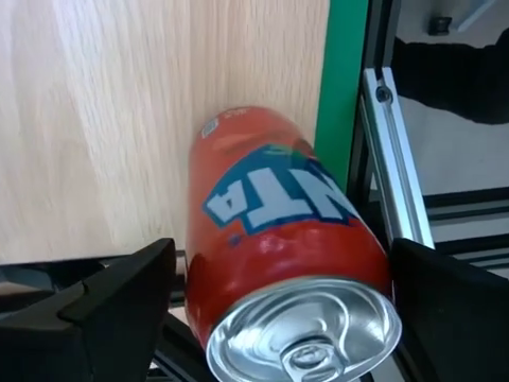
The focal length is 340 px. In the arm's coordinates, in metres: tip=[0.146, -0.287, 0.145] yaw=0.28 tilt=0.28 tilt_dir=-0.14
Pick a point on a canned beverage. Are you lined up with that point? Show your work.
Canned beverage: at (295, 322)
Going straight down, the gripper lands at: (284, 254)
Gap right in the image ≈ -0.004 m
Gap up in the image ≈ -0.004 m
Image right, in the arm's axes = (cos(yaw), sin(yaw)) = (cos(0.28), sin(0.28)) = (0.961, 0.276)
Image up, in the arm's axes = (-sin(yaw), cos(yaw)) = (-0.276, 0.961)
Move = gap right × image right + gap up × image up = -0.004 × (0.961, 0.276) + (-0.004) × (-0.276, 0.961) = (-0.003, -0.005) m
New position = tip + move = (0.146, -0.287) + (-0.003, -0.005) = (0.143, -0.292) m
Length of the move = √((-0.003)² + (-0.005)²) = 0.006 m
Lined up (within 0.02 m)? 0.006 < 0.02, so yes
